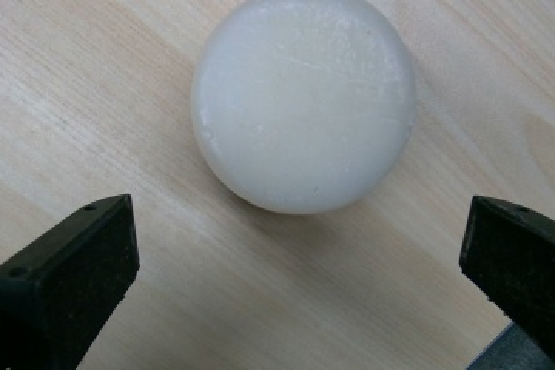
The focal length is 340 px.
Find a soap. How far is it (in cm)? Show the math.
Pixel: (302, 105)
Edges: (191, 107), (413, 107)
Size in the image = 413 - 191 = 222 px
Actual size ≈ 6.7 cm
Distance from the camera = focal length · actual size / size in the image = 340 · 6.7 / 222 = 10.3 cm
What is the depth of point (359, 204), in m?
0.14
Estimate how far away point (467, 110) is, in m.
0.13
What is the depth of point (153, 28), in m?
0.12
